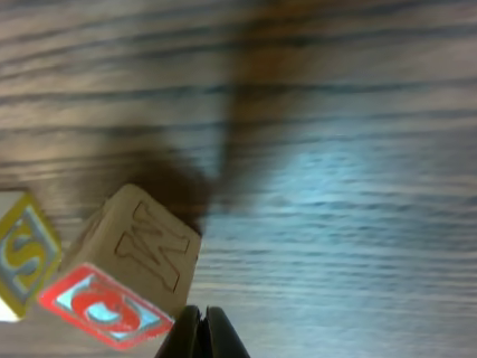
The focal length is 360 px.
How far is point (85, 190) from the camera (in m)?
0.11
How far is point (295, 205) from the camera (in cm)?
9.8
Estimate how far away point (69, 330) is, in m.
0.17
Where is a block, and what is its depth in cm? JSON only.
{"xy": [116, 294], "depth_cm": 8.8}
